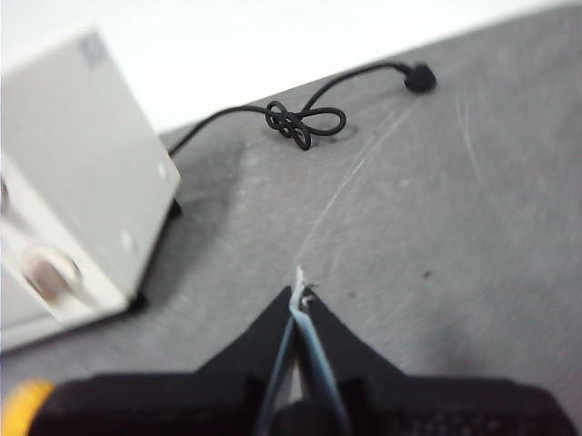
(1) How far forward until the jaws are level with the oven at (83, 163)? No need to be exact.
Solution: About 20 cm
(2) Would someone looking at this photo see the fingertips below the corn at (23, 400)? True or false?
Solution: False
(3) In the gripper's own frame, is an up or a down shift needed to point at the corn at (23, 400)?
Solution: Down
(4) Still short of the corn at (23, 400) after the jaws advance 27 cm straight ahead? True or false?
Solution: False
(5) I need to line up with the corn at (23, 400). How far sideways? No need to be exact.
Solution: Left: 20 cm
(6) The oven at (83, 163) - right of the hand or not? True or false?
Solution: False
